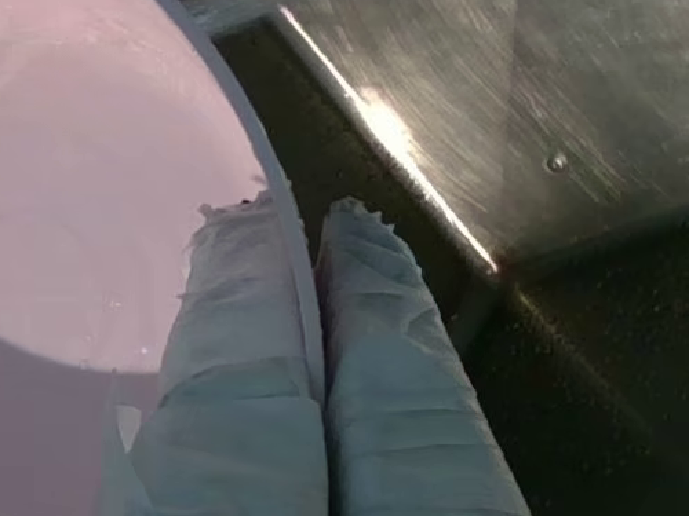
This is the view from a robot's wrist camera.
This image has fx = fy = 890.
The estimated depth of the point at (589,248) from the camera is 51.2 centimeters.
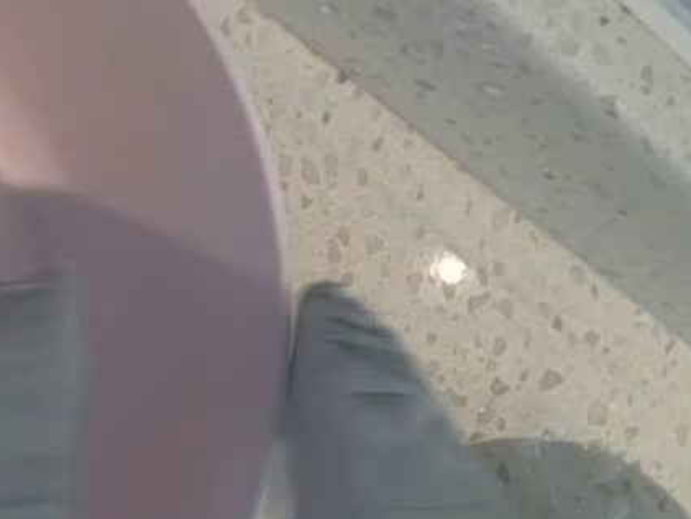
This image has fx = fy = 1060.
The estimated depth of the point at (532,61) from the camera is 16.5 centimeters.
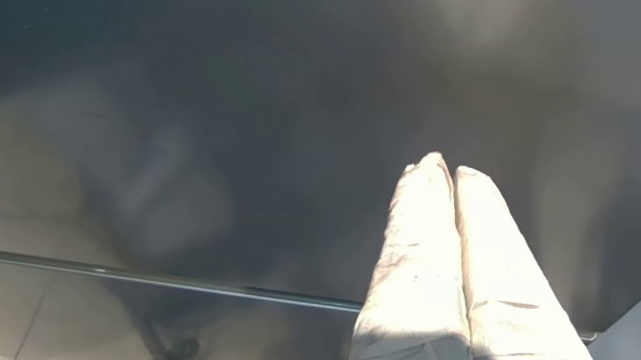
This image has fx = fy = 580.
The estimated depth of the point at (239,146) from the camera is 18.4 centimeters.
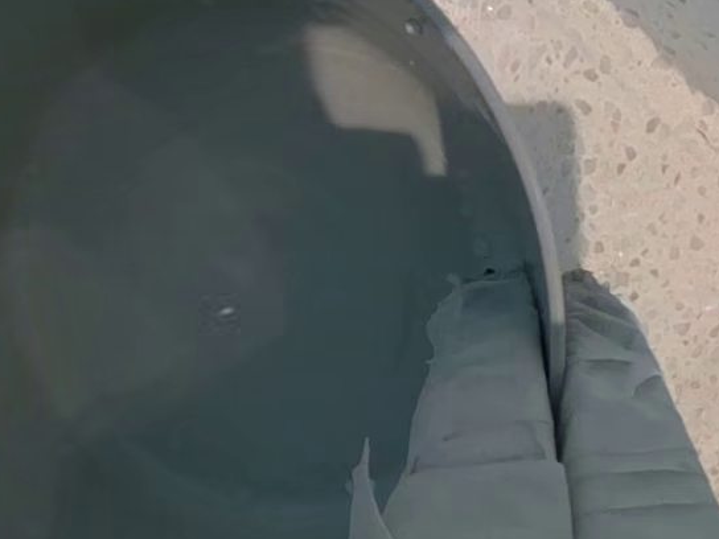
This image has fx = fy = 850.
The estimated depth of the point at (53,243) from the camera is 17.0 centimeters.
